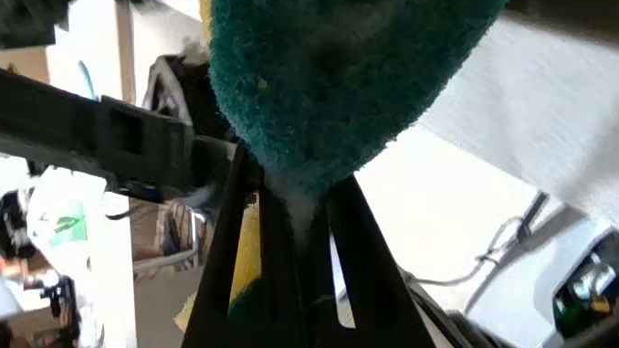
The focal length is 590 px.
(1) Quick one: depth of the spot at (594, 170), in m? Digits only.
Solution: 0.372
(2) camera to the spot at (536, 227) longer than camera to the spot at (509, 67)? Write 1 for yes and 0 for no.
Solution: 1
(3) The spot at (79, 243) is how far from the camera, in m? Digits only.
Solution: 1.730
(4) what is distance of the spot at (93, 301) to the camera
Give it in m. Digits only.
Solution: 1.796
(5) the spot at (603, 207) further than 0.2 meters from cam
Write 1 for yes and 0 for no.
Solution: 1
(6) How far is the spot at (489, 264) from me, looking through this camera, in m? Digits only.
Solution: 1.334
